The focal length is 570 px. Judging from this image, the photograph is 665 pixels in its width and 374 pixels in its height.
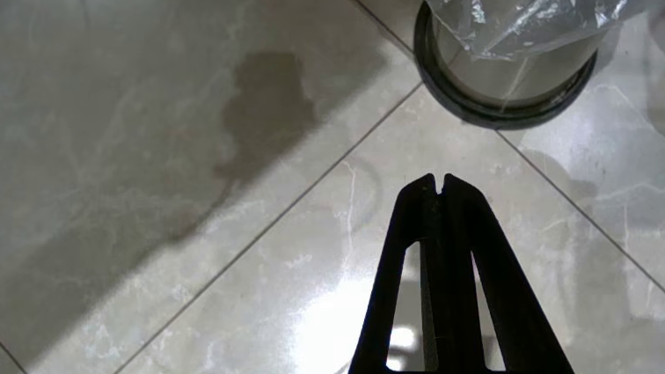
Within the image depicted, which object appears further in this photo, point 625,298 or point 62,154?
point 62,154

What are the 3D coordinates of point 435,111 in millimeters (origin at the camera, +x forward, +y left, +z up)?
(723, -131, 94)

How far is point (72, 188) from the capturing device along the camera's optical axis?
0.736m

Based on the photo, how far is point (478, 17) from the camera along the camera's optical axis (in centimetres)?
43.2

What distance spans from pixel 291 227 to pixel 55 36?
0.399m

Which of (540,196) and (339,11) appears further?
(339,11)

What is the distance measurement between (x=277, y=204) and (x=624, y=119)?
0.444 metres

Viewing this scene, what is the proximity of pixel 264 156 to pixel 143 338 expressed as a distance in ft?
0.845

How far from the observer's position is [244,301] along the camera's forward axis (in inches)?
26.98

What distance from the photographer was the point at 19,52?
0.789m

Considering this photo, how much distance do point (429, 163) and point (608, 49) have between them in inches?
10.82

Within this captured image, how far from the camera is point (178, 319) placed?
687mm

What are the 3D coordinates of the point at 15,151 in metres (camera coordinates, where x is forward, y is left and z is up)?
(0.755, 0.389, 0.042)

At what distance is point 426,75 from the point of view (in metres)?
0.727

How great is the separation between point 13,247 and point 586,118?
0.717 m

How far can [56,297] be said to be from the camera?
2.313 ft

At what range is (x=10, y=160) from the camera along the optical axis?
0.753 meters

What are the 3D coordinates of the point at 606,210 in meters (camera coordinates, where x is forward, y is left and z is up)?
(0.669, -0.333, -0.029)

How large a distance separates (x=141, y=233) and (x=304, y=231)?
197 mm

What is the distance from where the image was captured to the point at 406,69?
2.422ft
